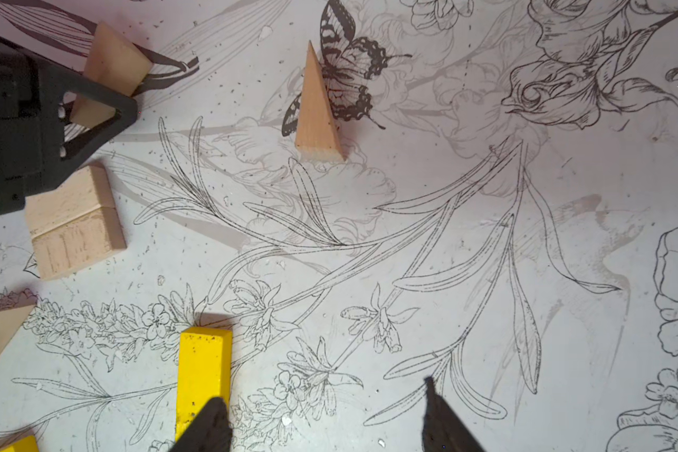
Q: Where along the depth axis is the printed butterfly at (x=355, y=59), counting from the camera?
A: 23.1 centimeters.
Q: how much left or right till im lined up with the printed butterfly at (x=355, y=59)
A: 1.7 centimeters right.
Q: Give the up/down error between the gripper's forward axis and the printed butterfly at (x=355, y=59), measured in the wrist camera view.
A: 6.9 centimeters up.
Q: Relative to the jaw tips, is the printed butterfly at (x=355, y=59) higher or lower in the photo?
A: Higher.
